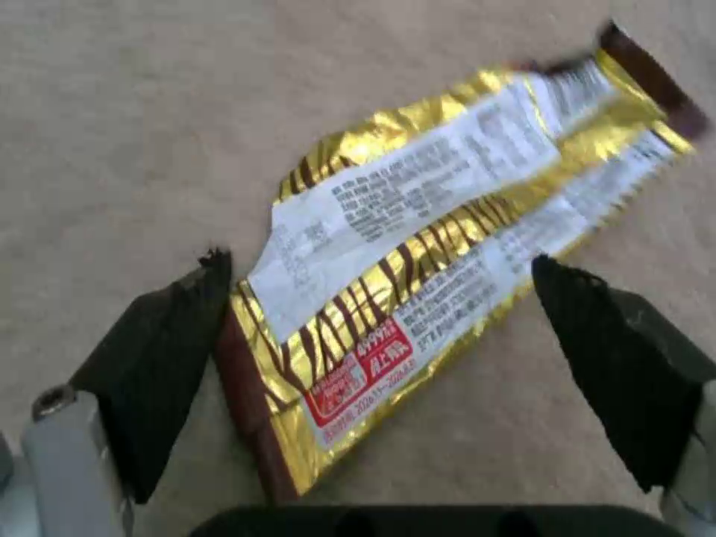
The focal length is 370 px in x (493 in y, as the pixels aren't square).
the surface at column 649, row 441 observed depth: 77 mm
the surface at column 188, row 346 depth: 91 mm
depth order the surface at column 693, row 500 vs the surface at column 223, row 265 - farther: The surface at column 223, row 265
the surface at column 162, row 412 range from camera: 80 mm
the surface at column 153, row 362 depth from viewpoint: 78 mm
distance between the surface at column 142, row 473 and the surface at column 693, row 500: 107 mm
